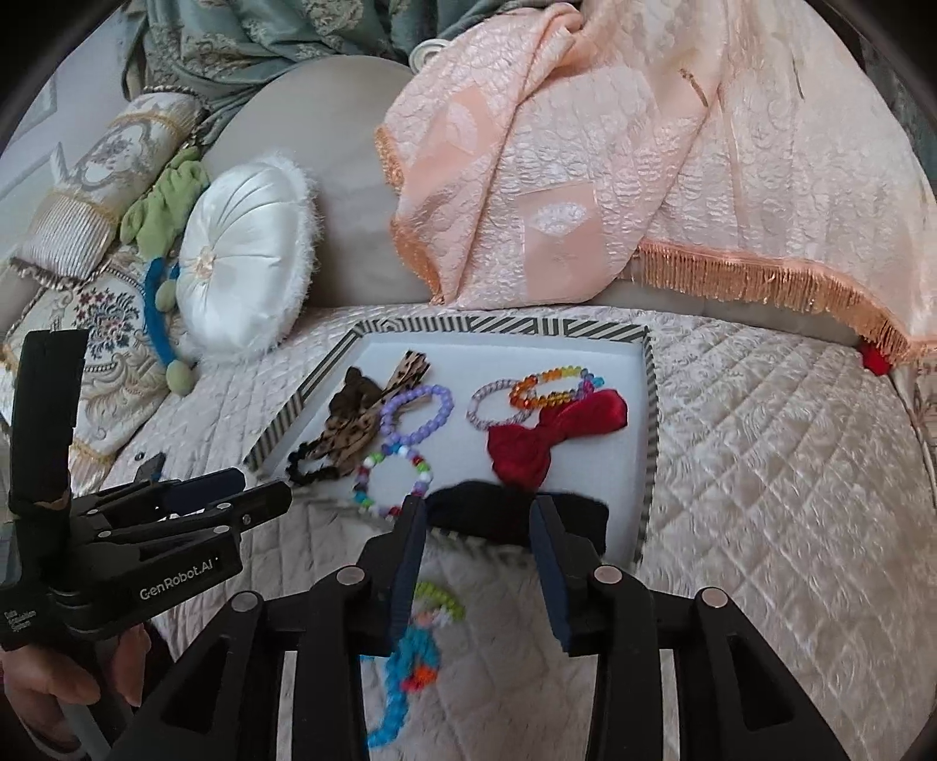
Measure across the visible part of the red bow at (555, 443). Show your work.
True span ≈ 10.1 cm
Opposite edges: (492, 466), (627, 419)
Span in the image = √((627 - 492)² + (466 - 419)²) = 143 px
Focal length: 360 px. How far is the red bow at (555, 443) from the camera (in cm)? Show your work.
Depth = focal length × true span / span in the image = 360 × 10.1 / 143 = 25.4 cm
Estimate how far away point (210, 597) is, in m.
0.222
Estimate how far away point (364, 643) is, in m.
0.064
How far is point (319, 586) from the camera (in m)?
0.072
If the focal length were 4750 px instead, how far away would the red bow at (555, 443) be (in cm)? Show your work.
Depth = focal length × true span / span in the image = 4750 × 10.1 / 143 = 335.5 cm
